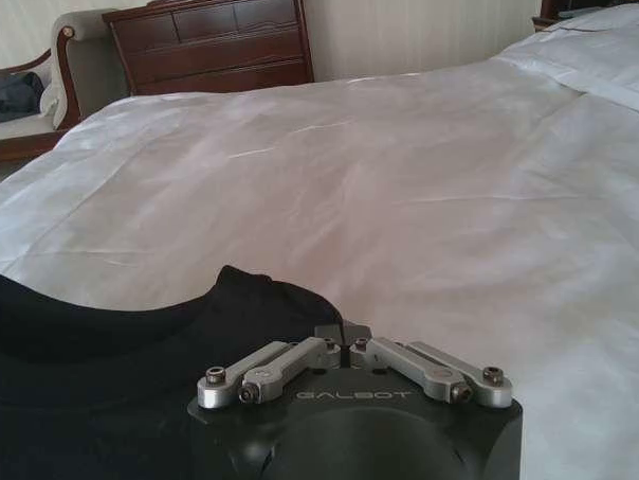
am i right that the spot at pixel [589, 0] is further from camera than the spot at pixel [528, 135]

yes

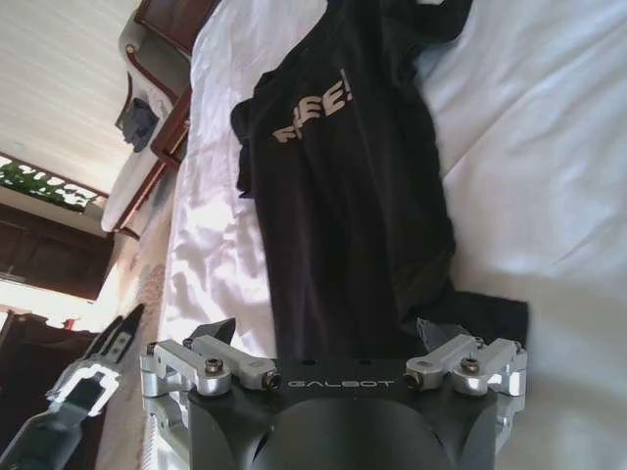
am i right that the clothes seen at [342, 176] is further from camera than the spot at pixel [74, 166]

no

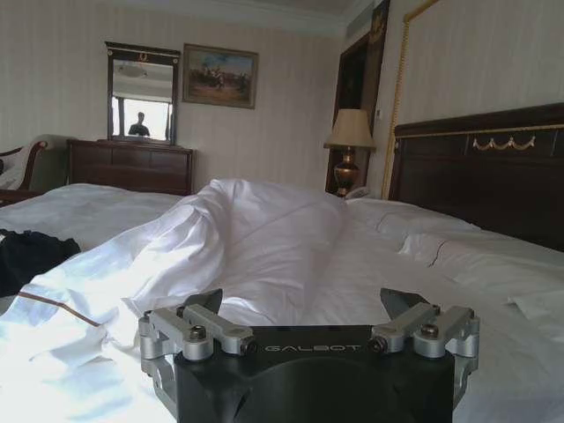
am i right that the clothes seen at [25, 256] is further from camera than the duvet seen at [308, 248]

no

